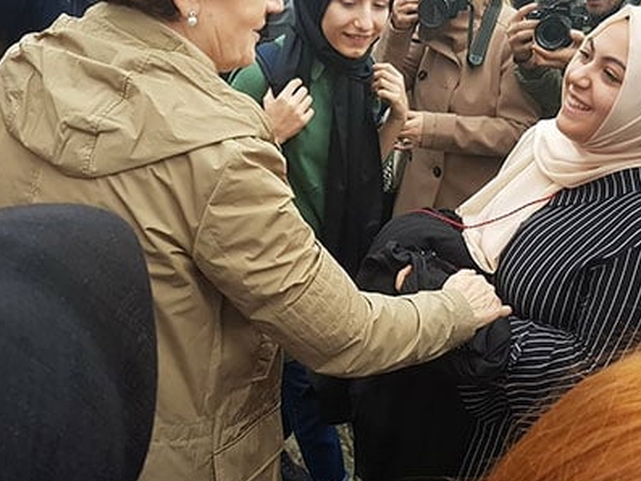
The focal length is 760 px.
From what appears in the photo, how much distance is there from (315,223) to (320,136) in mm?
265

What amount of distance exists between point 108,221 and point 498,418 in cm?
120

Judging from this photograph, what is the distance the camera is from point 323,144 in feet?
7.33

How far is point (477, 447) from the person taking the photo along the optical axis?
1.73m

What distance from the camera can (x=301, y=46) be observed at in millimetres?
2280

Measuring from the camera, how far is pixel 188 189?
120 centimetres

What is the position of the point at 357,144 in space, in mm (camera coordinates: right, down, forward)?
(109, -284, 2245)

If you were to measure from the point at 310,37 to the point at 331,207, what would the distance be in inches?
20.1

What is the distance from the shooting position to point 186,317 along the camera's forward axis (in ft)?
4.27

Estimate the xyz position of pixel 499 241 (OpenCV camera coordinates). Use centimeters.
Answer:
(42, 0, 178)

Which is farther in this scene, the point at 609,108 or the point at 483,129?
the point at 483,129

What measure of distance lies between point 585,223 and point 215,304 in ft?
2.59

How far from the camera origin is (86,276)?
2.07 feet

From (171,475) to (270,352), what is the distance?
0.29m

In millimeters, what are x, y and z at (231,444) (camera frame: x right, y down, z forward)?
(-167, 383, 1436)

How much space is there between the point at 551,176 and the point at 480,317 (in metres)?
0.44

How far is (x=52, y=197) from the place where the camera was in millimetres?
1267

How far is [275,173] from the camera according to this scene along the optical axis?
129 centimetres

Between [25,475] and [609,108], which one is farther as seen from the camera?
[609,108]

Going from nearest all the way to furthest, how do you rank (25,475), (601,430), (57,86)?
(25,475), (601,430), (57,86)

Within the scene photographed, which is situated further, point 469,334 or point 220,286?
point 469,334

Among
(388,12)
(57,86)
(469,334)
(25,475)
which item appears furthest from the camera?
(388,12)

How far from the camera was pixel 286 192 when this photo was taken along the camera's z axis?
125 centimetres
